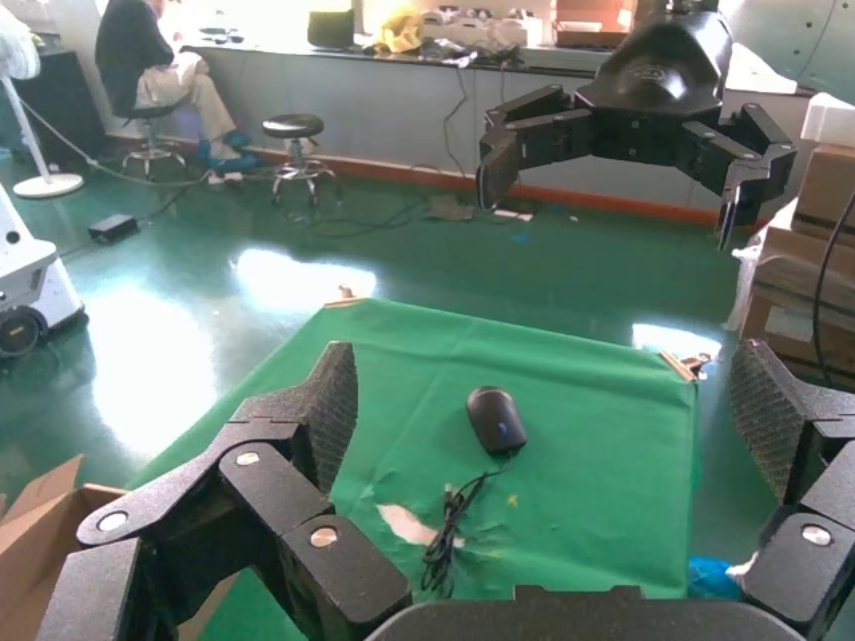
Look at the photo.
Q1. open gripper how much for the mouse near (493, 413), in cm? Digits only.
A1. 5.9

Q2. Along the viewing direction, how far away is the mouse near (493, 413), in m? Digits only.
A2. 0.709

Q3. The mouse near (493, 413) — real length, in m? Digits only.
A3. 0.089

